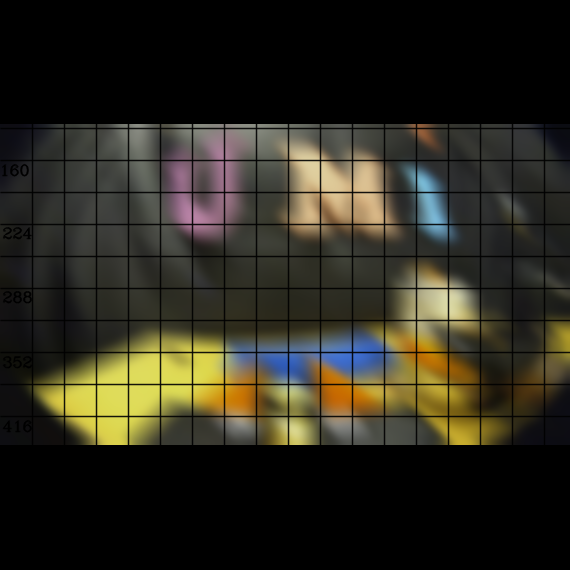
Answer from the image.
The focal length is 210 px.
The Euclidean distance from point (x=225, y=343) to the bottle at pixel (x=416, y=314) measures 48 centimetres.
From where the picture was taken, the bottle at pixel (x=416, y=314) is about 22 centimetres away.
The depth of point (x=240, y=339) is 57 centimetres.
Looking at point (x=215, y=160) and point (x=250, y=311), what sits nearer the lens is point (x=215, y=160).
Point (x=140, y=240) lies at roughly 48 centimetres from the camera.
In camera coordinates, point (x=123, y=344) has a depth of 46 centimetres.
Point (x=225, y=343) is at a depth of 54 centimetres.
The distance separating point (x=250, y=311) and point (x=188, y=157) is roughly 55 centimetres.
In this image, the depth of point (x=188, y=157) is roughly 44 centimetres.
